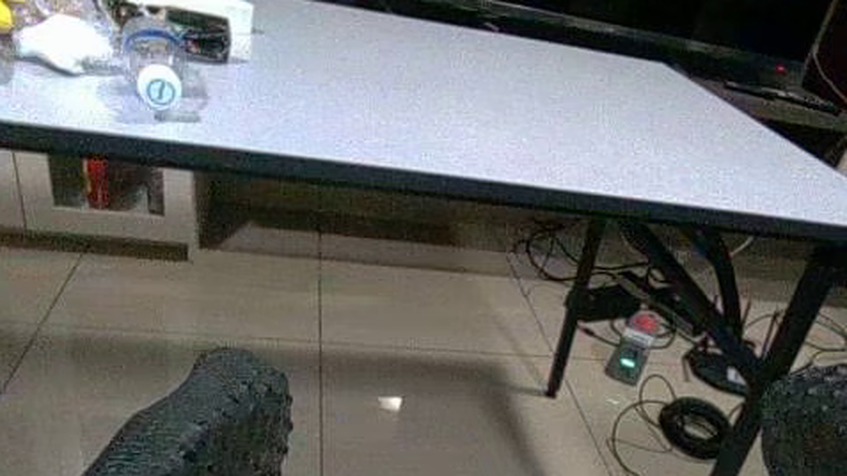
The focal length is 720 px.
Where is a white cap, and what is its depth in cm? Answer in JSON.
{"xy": [160, 84], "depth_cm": 54.2}
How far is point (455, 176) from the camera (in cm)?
57.6
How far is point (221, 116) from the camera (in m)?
0.587
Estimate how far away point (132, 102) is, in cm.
57.7
